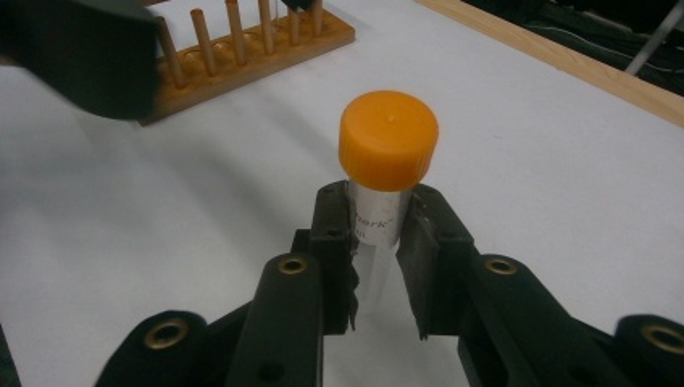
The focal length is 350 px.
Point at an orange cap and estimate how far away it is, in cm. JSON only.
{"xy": [387, 126], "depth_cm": 6.1}
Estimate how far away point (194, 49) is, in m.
0.341
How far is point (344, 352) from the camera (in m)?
0.192
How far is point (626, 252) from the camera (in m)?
0.240
